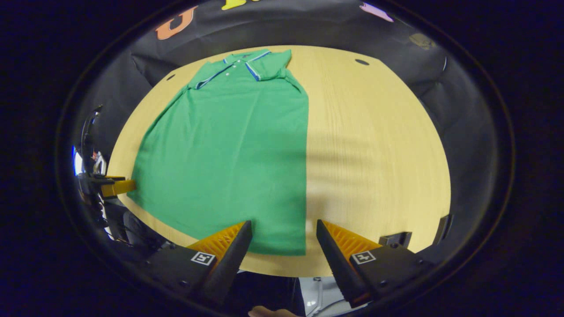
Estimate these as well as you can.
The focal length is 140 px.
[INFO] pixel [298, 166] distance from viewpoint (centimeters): 18.5
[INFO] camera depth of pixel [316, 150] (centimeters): 19.1
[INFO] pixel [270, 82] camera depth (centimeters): 25.9
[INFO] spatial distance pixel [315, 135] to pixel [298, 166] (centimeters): 5.9
